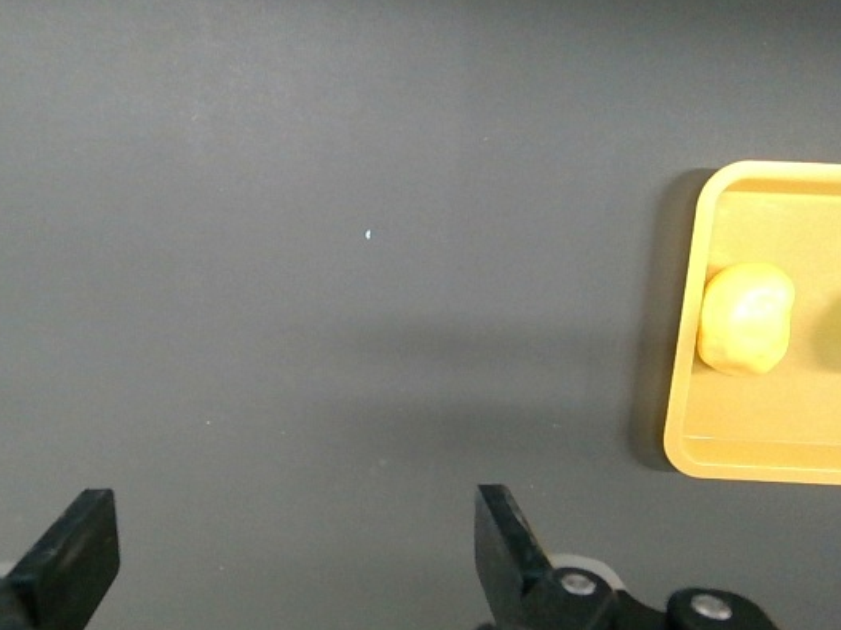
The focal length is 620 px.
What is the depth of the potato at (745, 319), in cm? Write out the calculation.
Actual size ≈ 8.8 cm
Opposite edges: (740, 373), (751, 262)
Apparent size = √((751 − 740)² + (373 − 262)²) = 112 px
Depth = focal length × actual size / apparent size = 620 × 8.8 / 112 = 48.7 cm
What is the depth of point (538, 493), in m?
0.559
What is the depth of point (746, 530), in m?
0.559
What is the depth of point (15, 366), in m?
0.553
